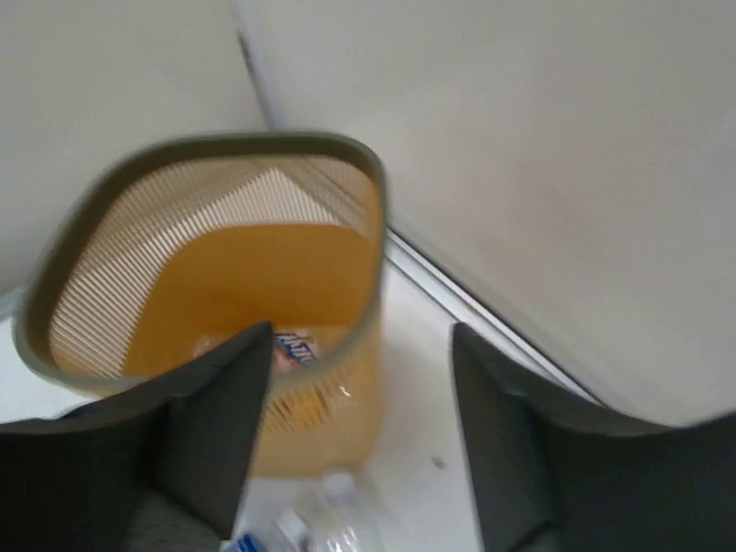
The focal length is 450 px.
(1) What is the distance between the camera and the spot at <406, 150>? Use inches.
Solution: 23 in
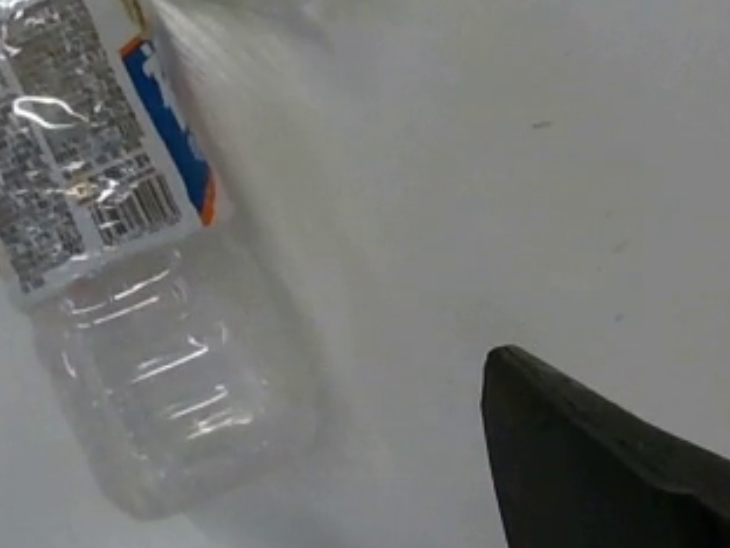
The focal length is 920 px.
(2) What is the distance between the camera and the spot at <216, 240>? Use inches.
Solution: 12 in
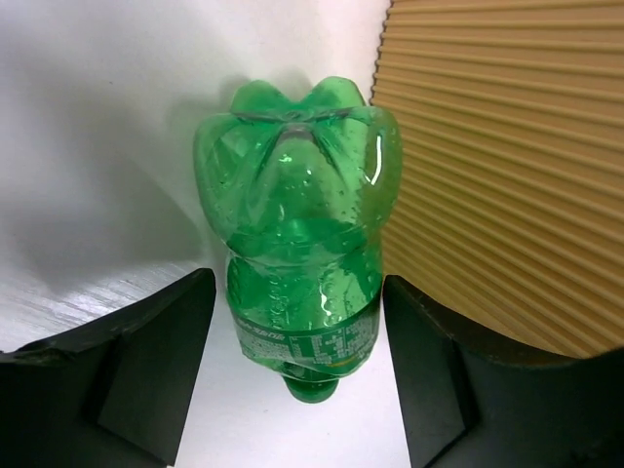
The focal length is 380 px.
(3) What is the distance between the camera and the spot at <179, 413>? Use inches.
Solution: 4 in
